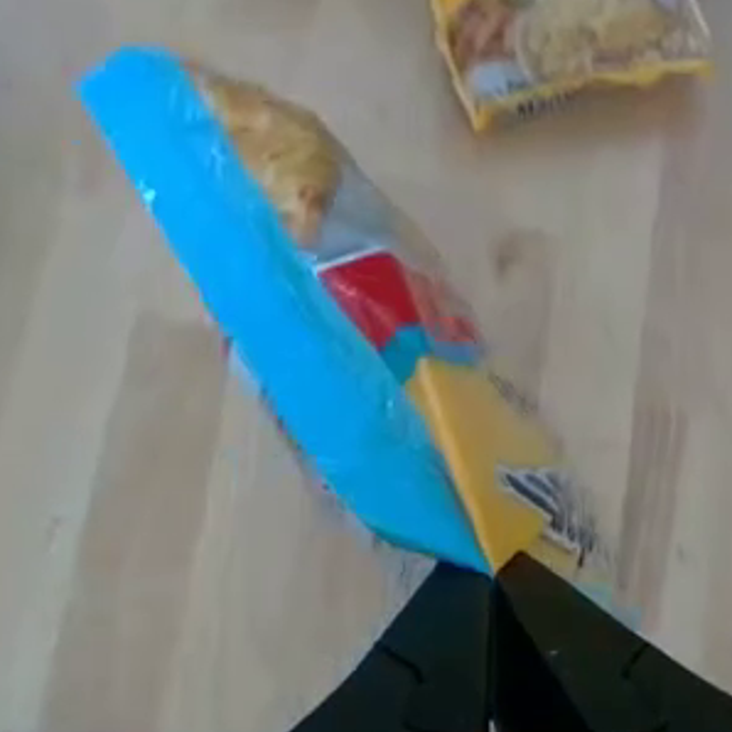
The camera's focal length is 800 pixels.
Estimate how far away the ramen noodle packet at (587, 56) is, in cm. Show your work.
Actual size ≈ 12.7 cm
Edges: (445, 56), (706, 56)
Apparent size = 706 - 445 = 261 px
Distance from the camera = focal length · actual size / apparent size = 800 · 12.7 / 261 = 38.9 cm
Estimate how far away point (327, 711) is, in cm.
6.3
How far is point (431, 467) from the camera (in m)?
0.101
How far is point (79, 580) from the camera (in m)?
0.335
